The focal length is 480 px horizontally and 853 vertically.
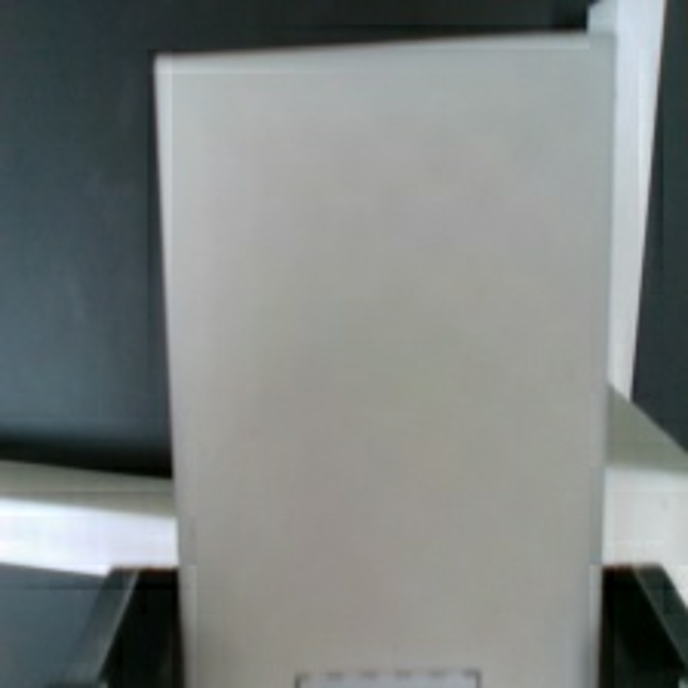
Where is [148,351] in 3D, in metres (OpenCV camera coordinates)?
(-0.109, 0.004, 0.264)

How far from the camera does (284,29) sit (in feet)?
0.798

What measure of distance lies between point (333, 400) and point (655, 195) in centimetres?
23.9

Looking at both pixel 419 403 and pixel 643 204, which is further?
pixel 643 204

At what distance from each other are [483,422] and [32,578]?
0.295 meters

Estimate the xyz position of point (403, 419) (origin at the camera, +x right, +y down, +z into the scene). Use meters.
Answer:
(0.008, 0.007, 0.070)

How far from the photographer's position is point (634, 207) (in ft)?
0.710

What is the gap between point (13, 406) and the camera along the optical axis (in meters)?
0.270

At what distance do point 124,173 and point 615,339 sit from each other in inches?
9.72

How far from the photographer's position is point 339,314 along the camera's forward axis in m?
0.068

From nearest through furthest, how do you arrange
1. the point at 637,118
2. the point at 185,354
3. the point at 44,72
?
the point at 185,354
the point at 637,118
the point at 44,72

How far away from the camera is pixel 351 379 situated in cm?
6.9

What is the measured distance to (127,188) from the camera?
256mm

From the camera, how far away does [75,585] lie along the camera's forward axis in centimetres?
27.4

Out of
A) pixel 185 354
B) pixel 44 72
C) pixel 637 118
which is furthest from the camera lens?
pixel 44 72

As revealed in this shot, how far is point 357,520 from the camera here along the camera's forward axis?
0.235 feet

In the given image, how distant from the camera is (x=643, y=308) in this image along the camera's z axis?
25.0cm

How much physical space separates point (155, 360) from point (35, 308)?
6.7cm

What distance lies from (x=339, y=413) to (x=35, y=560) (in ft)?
0.838

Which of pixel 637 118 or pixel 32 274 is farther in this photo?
pixel 32 274

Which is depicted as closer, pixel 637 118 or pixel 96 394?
pixel 637 118

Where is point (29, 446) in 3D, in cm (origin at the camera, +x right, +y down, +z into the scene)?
(-17.8, 3.4, 27.1)

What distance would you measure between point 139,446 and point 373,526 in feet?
0.758
